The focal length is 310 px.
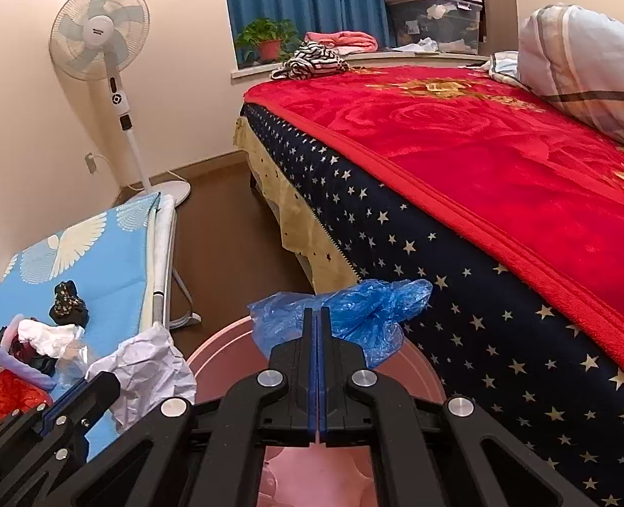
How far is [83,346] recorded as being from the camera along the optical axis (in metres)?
0.251

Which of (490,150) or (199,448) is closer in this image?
(199,448)

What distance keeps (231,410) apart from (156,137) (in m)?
1.638

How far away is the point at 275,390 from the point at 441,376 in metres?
0.212

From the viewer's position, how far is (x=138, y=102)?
122.2cm

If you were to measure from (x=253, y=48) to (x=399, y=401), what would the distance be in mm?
1932

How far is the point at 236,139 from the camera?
3.863ft

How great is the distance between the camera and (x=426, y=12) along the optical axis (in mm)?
1550

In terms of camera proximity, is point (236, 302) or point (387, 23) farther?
point (387, 23)

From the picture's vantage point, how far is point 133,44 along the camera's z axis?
0.888 m

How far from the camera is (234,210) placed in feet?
4.169

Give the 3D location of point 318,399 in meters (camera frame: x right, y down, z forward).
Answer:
(0.002, 0.039, 0.077)

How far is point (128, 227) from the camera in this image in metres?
0.483

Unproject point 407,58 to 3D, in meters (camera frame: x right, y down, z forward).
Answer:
(0.589, -1.203, 1.573)

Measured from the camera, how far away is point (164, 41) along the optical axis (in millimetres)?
1106

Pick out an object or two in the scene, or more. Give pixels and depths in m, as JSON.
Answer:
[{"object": "blue plastic bag", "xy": [366, 311], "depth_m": 0.148}, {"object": "standing fan", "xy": [103, 33], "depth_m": 0.744}, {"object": "bed", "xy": [516, 195], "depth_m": 0.196}]

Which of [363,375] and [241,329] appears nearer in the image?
[363,375]

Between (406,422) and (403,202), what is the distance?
20.5 centimetres
